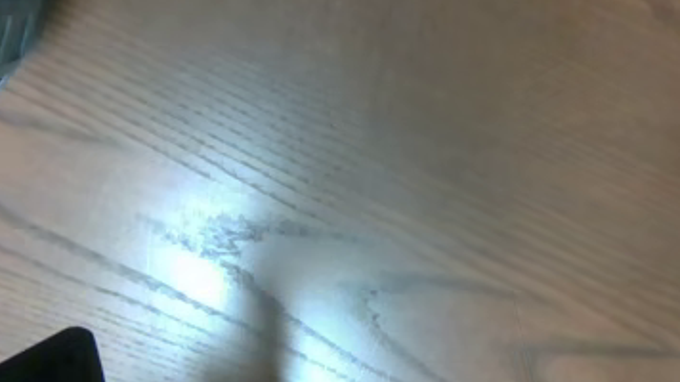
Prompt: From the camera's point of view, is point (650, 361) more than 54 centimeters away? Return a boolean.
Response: false

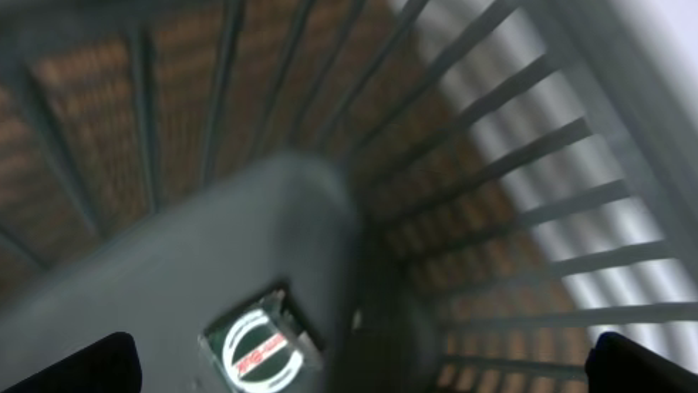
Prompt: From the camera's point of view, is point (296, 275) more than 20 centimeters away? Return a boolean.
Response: true

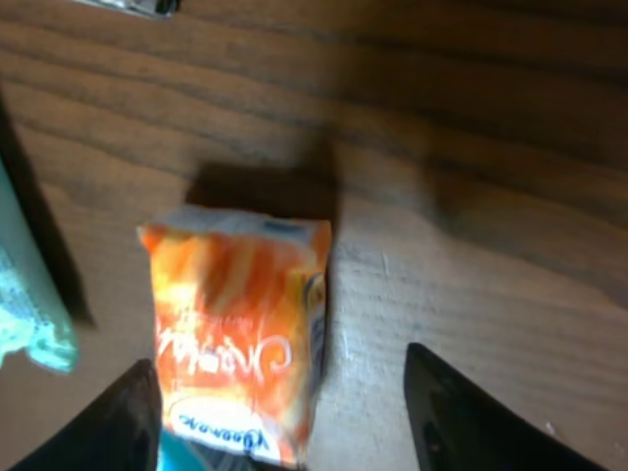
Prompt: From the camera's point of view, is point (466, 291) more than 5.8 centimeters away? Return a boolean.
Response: true

